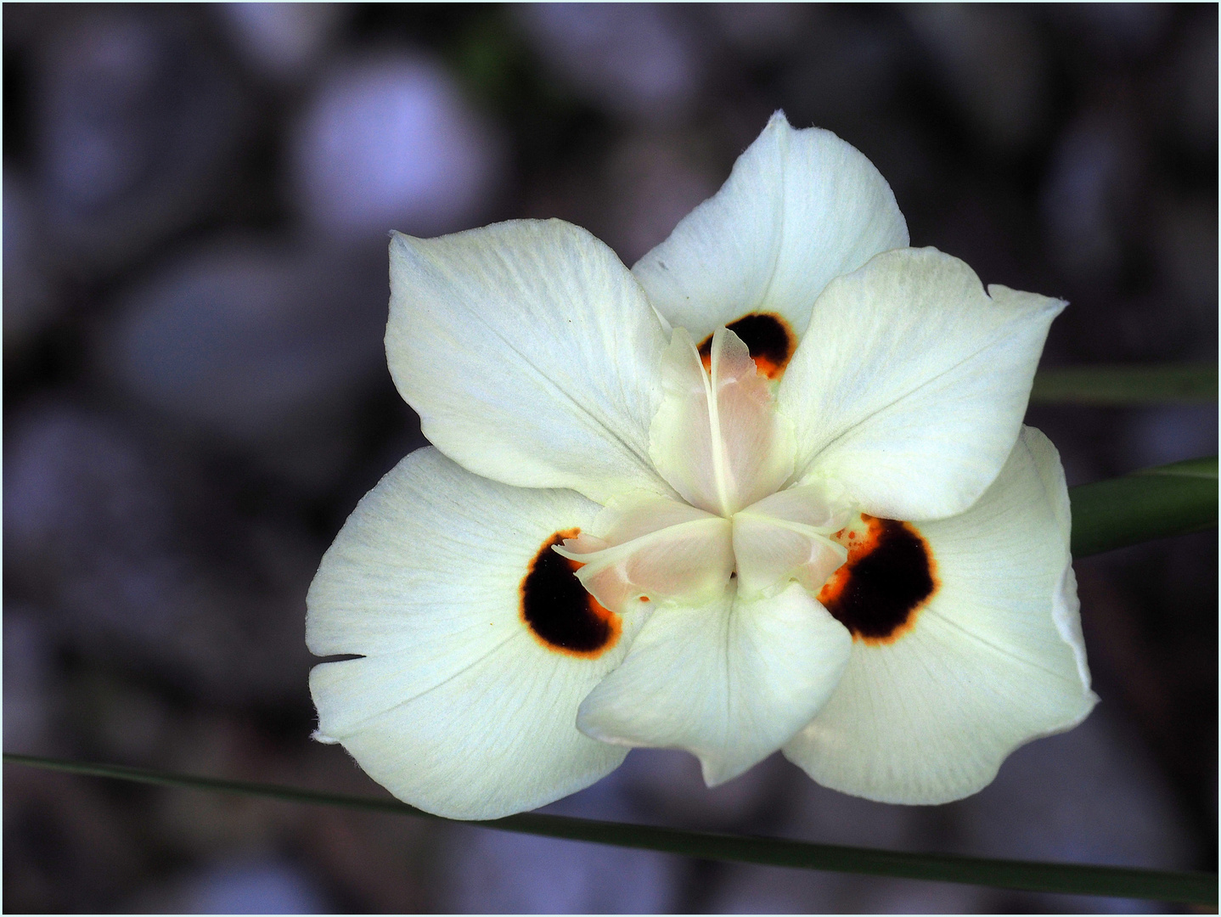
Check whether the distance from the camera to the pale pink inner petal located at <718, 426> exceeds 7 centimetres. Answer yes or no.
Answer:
Yes.
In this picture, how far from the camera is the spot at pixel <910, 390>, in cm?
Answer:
About 10.7 centimetres.
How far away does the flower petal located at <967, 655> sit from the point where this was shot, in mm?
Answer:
About 107 millimetres.
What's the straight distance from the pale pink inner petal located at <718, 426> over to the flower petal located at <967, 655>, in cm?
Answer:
About 2.4 centimetres.
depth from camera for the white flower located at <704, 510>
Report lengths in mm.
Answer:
About 114 millimetres.
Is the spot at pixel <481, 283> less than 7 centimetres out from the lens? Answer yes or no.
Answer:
No.
